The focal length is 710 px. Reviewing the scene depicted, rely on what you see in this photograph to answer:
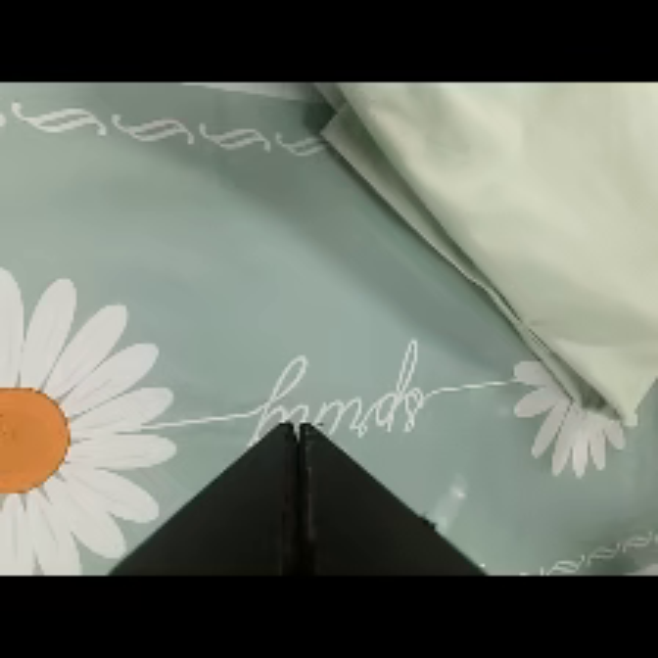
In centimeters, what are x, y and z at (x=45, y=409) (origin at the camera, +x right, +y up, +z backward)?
(-9.4, -2.5, -25.5)

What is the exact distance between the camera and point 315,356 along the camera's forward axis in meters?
0.316

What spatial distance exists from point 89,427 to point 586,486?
0.297 m

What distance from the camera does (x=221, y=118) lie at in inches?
11.37

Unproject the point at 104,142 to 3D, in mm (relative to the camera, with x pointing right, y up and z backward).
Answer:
(-76, 74, -264)

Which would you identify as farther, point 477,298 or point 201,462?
point 477,298

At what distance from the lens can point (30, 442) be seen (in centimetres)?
25.3

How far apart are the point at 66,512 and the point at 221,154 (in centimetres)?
15.3

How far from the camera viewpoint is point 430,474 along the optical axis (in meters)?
0.354

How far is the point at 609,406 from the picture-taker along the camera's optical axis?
0.425 m

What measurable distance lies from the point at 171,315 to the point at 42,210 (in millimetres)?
62

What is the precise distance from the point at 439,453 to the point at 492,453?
38 mm

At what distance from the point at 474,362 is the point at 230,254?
148mm

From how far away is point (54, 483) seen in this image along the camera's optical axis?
0.258 meters

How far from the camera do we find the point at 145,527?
10.90 inches

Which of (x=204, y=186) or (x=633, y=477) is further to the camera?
(x=633, y=477)

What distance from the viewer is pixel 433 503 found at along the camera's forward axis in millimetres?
357

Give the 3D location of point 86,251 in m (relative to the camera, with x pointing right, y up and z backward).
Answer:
(-0.081, 0.033, -0.261)

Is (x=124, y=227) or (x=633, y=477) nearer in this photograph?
(x=124, y=227)

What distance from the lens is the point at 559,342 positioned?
38.1 centimetres

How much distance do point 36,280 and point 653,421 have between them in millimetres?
384
